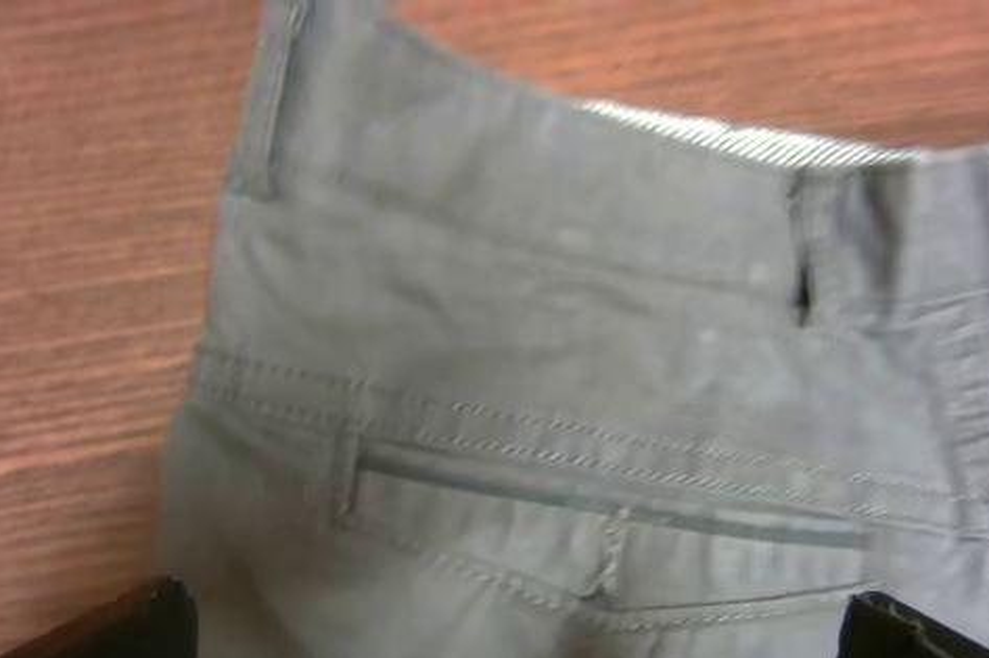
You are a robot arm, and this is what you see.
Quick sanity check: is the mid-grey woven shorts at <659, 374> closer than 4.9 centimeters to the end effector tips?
No.

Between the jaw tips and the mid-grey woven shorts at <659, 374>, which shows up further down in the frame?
The jaw tips.

